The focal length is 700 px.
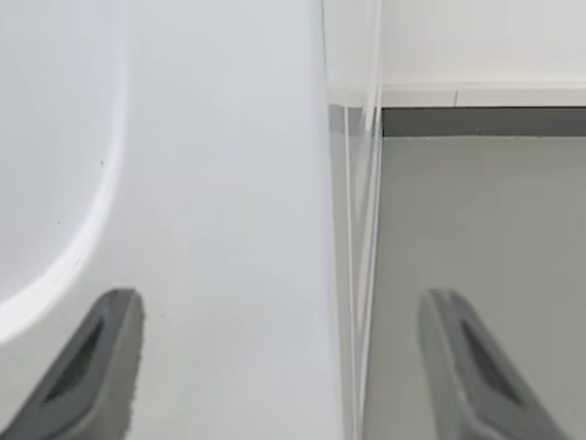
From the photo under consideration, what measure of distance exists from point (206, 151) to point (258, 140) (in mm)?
21

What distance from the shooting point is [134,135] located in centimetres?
26.2

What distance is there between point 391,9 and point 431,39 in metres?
0.06

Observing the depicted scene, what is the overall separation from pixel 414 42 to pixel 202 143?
0.66 m

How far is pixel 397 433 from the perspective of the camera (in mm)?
606

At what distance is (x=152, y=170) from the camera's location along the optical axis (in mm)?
271

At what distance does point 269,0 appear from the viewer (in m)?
0.22

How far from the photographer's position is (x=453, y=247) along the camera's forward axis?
782mm

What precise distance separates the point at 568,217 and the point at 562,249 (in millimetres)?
55

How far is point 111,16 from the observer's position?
239mm

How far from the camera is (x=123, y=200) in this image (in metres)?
0.28

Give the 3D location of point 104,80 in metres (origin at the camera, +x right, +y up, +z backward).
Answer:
(-0.070, 0.052, -0.261)

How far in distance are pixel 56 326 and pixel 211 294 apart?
85mm

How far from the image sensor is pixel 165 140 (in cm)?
26.1

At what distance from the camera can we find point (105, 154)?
0.910 feet

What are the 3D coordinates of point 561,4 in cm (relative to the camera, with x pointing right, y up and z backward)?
(29.9, 24.1, -81.6)

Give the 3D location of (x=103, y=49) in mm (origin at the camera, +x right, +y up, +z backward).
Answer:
(-69, 61, -255)
